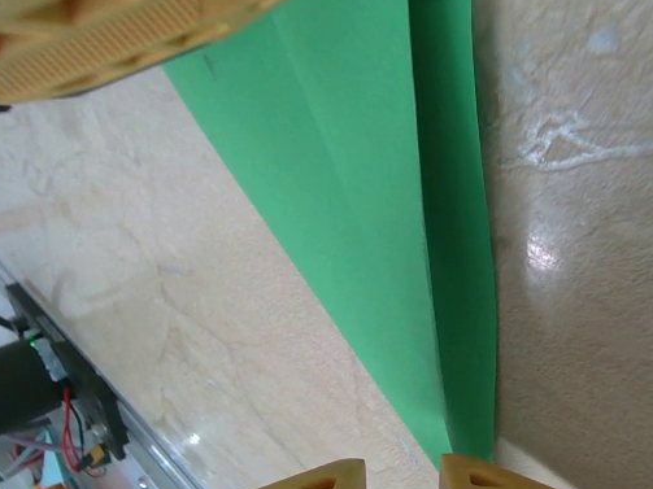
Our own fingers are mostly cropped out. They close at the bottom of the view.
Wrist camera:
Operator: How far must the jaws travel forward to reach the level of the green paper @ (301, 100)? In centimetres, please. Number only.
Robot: 3.8
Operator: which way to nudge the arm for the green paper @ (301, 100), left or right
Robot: left
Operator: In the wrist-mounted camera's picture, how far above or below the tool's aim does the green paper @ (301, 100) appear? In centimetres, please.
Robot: up: 6.2
